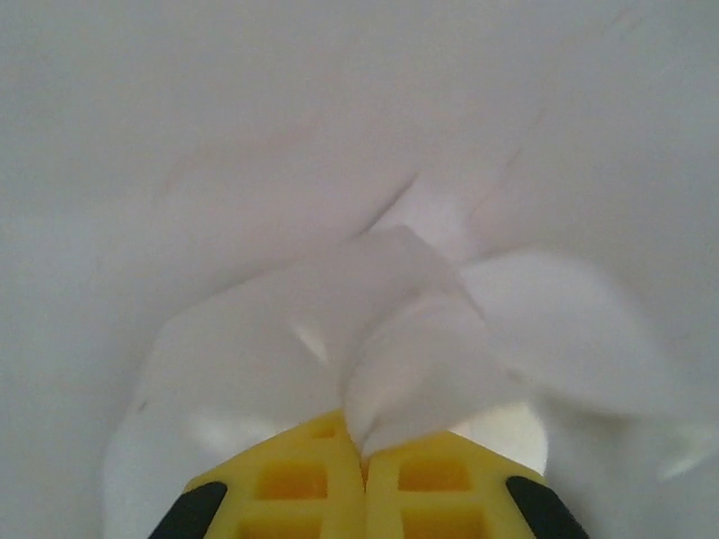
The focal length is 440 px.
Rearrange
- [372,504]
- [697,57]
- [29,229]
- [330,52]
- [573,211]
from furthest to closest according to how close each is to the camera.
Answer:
1. [697,57]
2. [573,211]
3. [330,52]
4. [29,229]
5. [372,504]

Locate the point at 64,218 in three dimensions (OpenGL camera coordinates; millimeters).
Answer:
(-138, 24, -204)

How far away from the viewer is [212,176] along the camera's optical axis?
0.22 metres

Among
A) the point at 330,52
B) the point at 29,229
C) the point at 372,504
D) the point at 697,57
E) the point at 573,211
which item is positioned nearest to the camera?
the point at 372,504

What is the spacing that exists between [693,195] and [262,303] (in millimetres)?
295

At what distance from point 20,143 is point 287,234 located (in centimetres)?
12.8

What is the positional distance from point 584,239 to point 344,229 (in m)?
0.15

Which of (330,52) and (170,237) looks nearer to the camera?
(170,237)

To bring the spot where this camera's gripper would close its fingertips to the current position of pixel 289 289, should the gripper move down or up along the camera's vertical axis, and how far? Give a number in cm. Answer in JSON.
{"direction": "up", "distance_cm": 2.5}

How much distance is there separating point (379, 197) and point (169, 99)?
117 mm

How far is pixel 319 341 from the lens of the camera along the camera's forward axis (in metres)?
0.22

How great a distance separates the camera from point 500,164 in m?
0.26

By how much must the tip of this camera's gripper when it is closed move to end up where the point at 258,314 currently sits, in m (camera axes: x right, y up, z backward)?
(-0.052, 0.012, -0.128)

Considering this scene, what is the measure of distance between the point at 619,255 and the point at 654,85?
11.9cm

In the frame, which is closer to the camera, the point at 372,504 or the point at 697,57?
the point at 372,504

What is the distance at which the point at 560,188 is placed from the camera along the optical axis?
27.2 cm

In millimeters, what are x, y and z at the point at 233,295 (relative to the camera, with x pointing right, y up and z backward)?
(-64, -14, -221)

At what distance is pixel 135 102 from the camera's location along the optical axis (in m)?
0.21

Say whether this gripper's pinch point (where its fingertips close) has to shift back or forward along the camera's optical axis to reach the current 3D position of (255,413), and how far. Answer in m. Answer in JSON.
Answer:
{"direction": "forward", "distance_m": 0.114}

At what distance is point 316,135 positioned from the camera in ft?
0.77

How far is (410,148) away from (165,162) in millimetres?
129

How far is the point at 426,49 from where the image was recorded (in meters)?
0.25

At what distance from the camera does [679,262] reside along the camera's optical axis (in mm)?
294

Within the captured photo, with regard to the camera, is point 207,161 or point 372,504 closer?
point 372,504

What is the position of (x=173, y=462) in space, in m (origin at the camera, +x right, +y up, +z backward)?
(-0.086, -0.089, -0.201)

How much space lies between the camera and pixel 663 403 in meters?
0.29

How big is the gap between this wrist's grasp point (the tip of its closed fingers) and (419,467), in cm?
2.4
